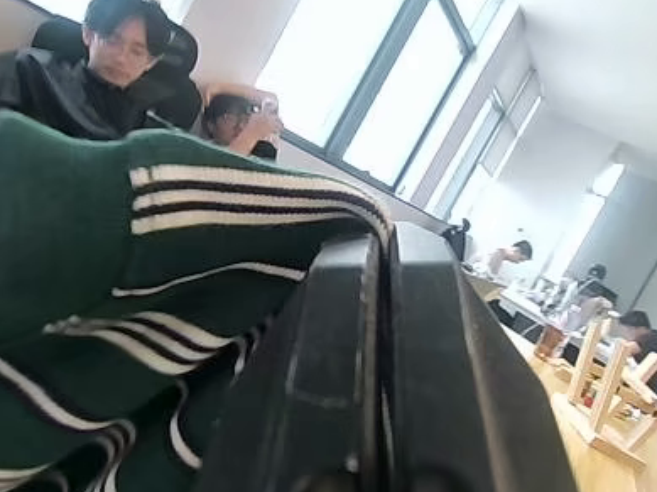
Query: How far from the camera would you say point (157, 146) is? Tell me briefly.
Result: 8.5cm, roughly.
Query: Tell me if point (173, 164) is nearer to the camera than 5cm.
Result: nope
Query: For this image, determine the depth of point (92, 207). Tell me briefly.
Result: 7.8cm.
Query: More than 3cm between the camera and point (441, 279)?
Result: yep
Query: Please report the distance between the lens and point (130, 391). Answer in a sentence.
Result: It's roughly 9.3cm from the lens.
Query: Point (157, 146) to point (367, 220), how far? Answer in a sentence.
Result: They're about 3.9cm apart.
